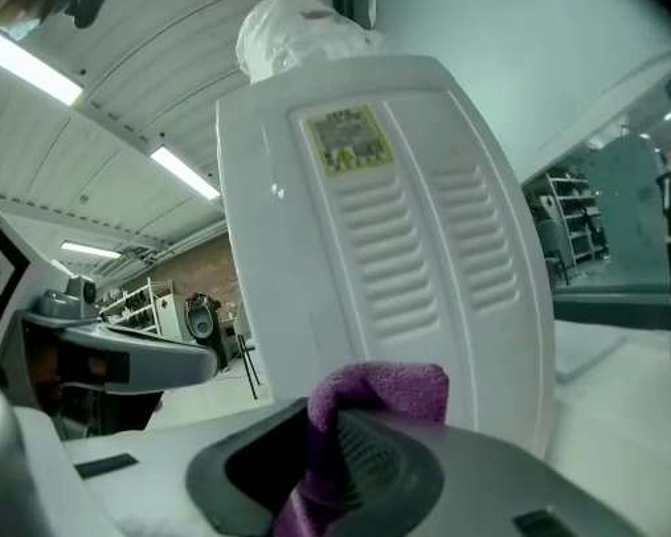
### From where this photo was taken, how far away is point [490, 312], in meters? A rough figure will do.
0.14 meters

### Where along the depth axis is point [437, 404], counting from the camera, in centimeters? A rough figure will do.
8 centimeters

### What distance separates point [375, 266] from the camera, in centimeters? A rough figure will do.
15 centimeters

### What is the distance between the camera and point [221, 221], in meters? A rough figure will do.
3.53 meters

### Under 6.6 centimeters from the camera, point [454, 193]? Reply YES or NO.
NO

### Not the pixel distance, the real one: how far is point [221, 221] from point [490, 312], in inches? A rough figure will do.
165 inches

